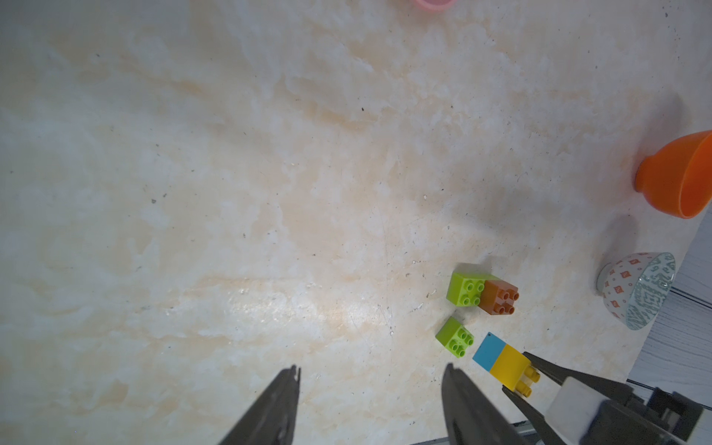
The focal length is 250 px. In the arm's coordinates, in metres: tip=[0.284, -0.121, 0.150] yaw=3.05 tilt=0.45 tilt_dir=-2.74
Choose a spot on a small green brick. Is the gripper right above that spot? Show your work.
Small green brick: pixel (453, 336)
Spot straight below the gripper: (301, 256)
Gap right in the picture ≈ 0.164 m
Gap up in the picture ≈ -0.108 m
Picture right, in the arm's axes = (cos(yaw), sin(yaw)) = (cos(3.05), sin(3.05)) = (-0.996, 0.091)
Picture up, in the arm's axes = (-sin(yaw), cos(yaw)) = (-0.091, -0.996)
Move = gap right * picture right + gap up * picture up = 0.164 * (-0.996, 0.091) + (-0.108) * (-0.091, -0.996) = (-0.154, 0.122) m
New position = tip + move = (0.284, -0.121) + (-0.154, 0.122) = (0.130, 0.001) m
Distance to move = sqrt((-0.154)^2 + 0.122^2) = 0.196 m
Lined up (within 0.02 m)? 0.196 >= 0.02, so no
